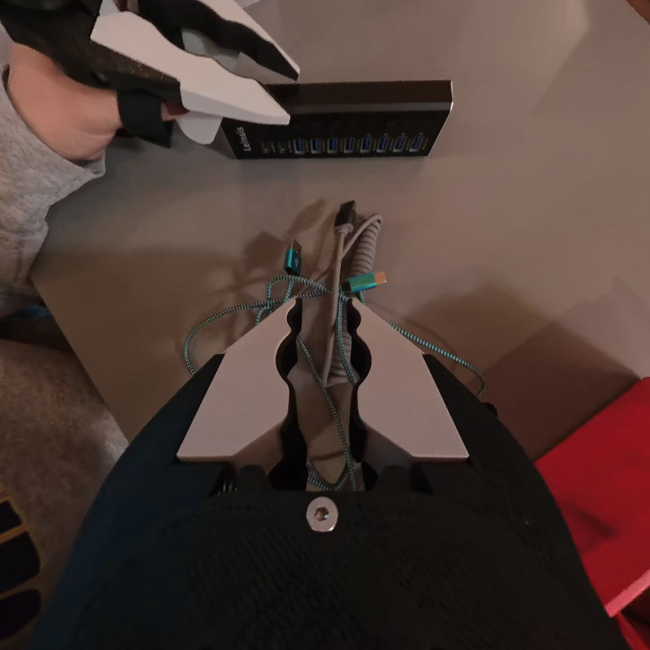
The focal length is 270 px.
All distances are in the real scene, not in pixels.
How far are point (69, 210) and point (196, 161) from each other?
0.116 meters

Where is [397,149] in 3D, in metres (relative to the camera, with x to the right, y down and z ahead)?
(0.060, -0.146, 0.227)

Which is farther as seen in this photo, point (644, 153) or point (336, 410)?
point (644, 153)

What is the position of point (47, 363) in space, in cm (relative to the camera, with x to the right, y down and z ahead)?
(-25.5, 3.6, 25.1)

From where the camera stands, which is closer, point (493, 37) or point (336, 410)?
point (336, 410)

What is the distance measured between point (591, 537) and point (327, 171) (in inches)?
11.38

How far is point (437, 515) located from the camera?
0.050 m

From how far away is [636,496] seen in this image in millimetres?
137

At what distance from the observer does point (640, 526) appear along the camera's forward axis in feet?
0.407

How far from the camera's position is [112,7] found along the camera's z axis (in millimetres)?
153

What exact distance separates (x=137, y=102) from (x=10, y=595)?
33.8cm

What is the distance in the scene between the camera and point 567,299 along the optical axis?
223 millimetres

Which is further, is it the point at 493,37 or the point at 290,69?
the point at 493,37

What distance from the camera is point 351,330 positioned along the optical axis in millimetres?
125

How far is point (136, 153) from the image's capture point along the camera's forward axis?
23.9 centimetres

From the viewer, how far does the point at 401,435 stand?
6.8 centimetres

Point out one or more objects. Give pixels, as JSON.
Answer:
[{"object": "tangled cables", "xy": [334, 291]}]

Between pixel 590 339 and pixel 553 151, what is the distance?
0.539 ft
